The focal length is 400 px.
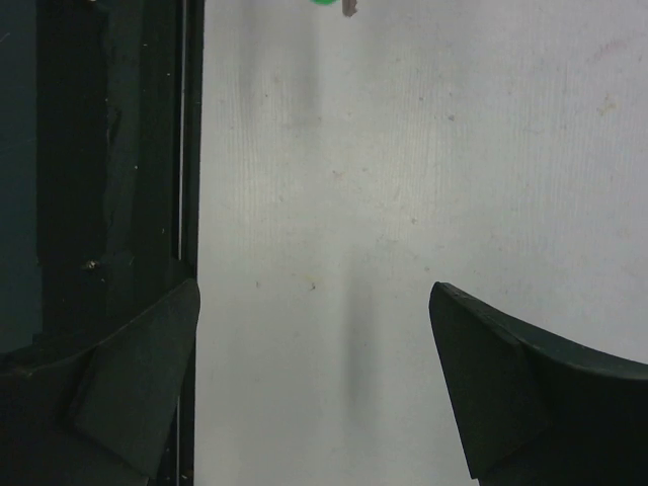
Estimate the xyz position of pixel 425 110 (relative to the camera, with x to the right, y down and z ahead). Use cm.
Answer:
(8.9, -11.3, 34.2)

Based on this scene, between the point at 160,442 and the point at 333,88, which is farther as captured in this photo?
the point at 333,88

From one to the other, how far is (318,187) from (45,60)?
0.281 meters

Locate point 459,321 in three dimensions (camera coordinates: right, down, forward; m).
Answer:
(0.040, 0.023, 0.117)

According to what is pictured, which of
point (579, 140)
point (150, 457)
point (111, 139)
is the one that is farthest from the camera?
point (111, 139)

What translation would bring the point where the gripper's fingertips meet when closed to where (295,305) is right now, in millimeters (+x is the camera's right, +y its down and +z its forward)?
(-21, 38, 208)

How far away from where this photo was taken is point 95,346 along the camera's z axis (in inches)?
3.28

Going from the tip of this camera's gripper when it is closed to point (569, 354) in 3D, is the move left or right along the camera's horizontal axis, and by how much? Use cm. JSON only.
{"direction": "right", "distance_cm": 5.3}

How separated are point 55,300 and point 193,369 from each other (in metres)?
0.149

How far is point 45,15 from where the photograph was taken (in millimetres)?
363

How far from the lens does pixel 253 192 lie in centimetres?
35.7

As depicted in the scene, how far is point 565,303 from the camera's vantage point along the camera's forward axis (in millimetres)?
339

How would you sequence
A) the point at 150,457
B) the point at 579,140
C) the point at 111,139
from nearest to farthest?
the point at 150,457 < the point at 579,140 < the point at 111,139

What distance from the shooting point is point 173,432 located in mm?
373

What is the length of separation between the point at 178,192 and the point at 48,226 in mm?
131

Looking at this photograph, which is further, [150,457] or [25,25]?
[25,25]

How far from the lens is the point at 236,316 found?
362 millimetres

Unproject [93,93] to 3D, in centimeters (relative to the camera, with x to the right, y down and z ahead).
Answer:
(-21.0, -13.6, 36.3)

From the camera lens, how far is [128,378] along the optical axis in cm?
9.3

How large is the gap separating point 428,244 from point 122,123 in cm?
29.8

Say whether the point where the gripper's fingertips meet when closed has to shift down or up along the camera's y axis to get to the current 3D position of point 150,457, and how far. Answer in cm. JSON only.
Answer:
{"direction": "down", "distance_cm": 3.9}

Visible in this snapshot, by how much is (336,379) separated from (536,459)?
0.962ft

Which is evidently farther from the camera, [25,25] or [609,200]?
[25,25]

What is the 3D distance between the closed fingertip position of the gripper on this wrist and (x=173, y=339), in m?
0.052

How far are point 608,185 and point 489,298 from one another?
13.7 centimetres

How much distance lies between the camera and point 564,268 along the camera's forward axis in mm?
338

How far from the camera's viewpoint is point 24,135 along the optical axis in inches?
14.60
